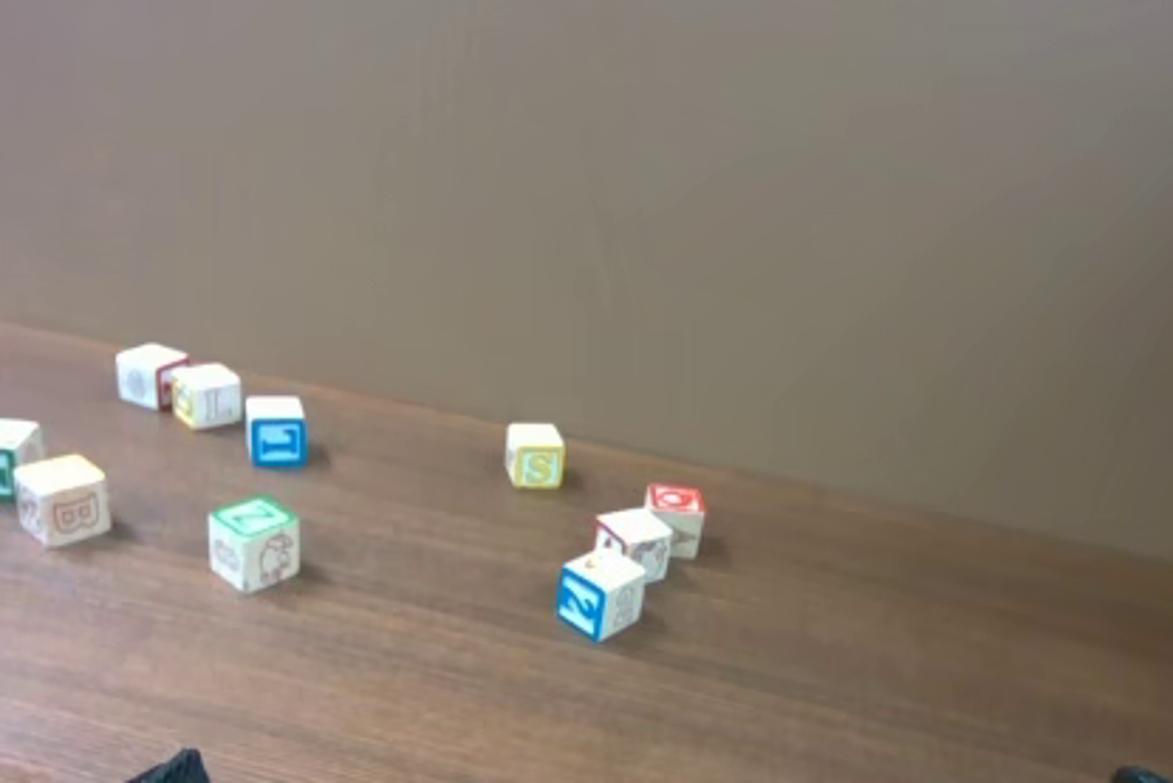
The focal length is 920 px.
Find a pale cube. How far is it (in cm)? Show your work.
Position in the image: (63, 501)
Edge pixels: (55, 458), (71, 541)
Size in pixels = √((71 - 55)² + (541 - 458)²) = 85 px
Actual size ≈ 4.1 cm
Depth = focal length · actual size / size in pixels = 920 · 4.1 / 85 = 44.4 cm
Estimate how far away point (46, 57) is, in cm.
59.1
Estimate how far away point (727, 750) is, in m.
0.384
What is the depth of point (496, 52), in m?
0.554
